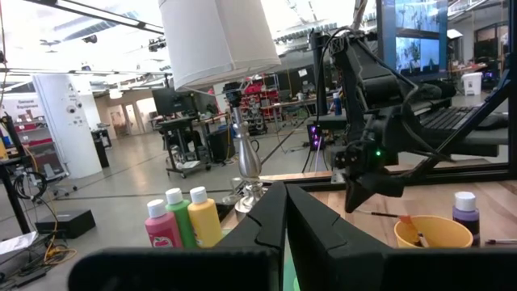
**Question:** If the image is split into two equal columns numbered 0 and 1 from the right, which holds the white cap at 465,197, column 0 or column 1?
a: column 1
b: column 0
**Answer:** b

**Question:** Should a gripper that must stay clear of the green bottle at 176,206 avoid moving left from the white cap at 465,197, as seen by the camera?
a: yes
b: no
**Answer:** a

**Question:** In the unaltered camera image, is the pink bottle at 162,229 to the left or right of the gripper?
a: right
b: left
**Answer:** b

